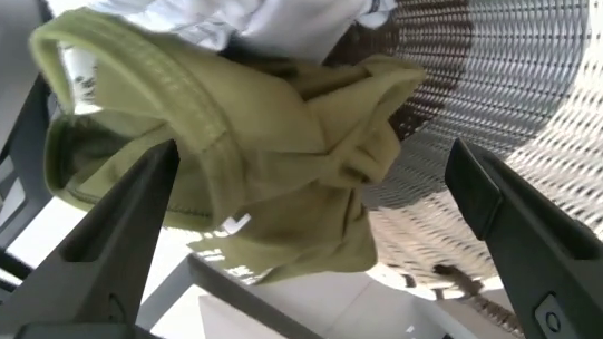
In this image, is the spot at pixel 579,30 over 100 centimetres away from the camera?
No.
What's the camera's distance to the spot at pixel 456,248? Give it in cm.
30.8 centimetres, roughly.
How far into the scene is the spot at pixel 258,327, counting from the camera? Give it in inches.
I'd say 25.6 inches.
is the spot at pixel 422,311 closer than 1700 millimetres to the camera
Yes.
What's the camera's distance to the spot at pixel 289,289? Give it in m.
Estimated at 0.760 metres.
